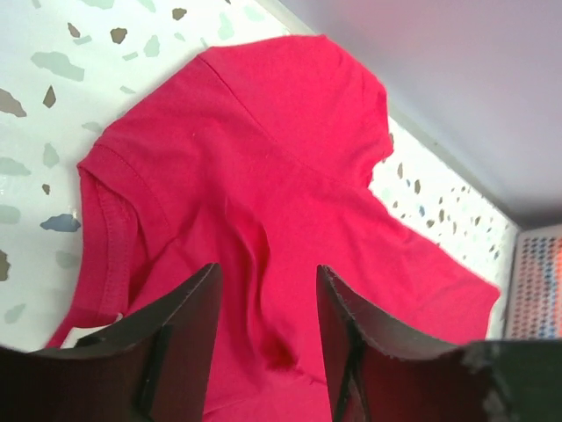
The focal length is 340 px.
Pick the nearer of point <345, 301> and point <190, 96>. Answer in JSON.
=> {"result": "point <345, 301>"}
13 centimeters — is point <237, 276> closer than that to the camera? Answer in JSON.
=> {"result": false}
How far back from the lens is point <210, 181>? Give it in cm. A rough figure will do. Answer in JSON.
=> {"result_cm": 26}
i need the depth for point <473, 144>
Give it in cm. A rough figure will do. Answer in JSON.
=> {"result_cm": 48}
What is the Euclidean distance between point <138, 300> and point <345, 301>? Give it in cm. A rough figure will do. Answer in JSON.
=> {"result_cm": 17}
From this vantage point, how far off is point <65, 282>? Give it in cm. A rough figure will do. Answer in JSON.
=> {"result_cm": 20}
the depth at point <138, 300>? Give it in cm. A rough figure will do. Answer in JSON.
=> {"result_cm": 22}
